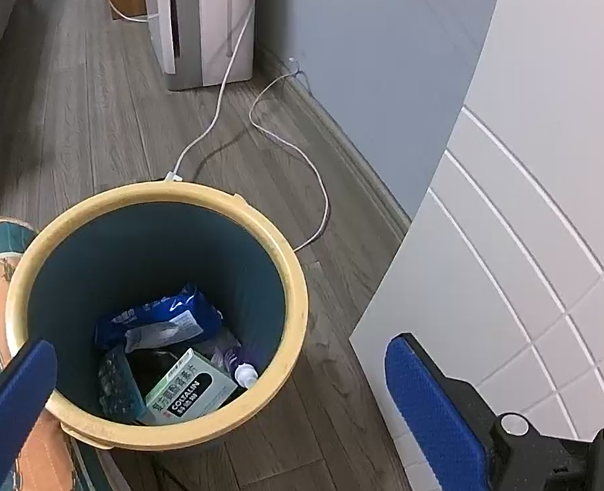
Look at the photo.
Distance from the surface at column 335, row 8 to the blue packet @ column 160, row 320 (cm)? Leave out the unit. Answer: 63.5
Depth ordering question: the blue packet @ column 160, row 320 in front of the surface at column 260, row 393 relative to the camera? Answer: nope
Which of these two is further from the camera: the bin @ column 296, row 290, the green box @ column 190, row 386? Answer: green box
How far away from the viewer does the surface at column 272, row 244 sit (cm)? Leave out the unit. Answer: 37.6
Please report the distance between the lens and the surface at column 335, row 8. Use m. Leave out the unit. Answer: 0.691
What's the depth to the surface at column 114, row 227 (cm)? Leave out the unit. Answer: 39.0
